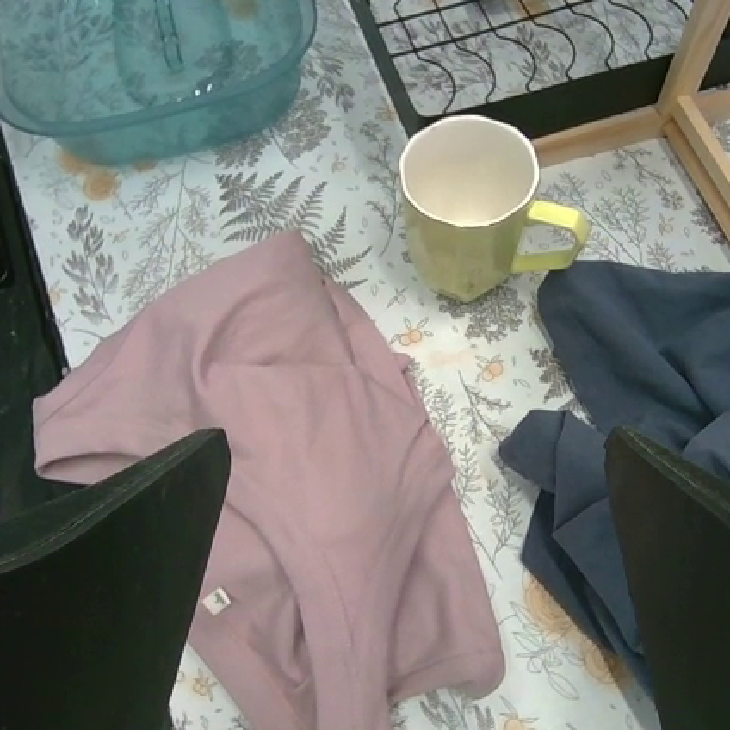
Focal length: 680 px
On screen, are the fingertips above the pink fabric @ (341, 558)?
yes
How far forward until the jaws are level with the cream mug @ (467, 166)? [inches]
11.0in
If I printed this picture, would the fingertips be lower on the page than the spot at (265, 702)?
no
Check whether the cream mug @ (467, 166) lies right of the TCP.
yes
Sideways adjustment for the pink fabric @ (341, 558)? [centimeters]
4.4cm to the left
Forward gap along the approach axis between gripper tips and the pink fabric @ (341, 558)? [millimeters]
77mm
